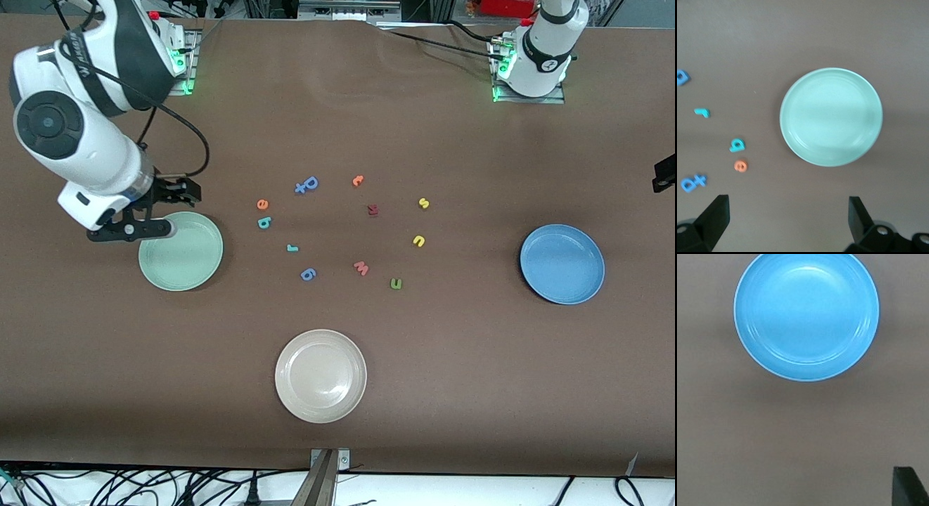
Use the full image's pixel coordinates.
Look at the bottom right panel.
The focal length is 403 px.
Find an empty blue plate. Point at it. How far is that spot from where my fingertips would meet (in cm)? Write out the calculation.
Where the fingertips would meet: pixel (775, 475), depth: about 16.4 cm
Empty blue plate: pixel (808, 310), depth: about 56.6 cm
Forward = object depth - fingertip depth = 56.6 - 16.4 = 40.2 cm
Right of the fingertips: about 2.1 cm
Down from the fingertips: about -8.1 cm
Distance = sqrt(forward^2 + right^2 + down^2) = sqrt(40.2^2 + 2.1^2 + (-8.1)^2) = 41.1 cm
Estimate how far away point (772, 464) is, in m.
0.619
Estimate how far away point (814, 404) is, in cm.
59.9
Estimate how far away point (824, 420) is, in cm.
60.3
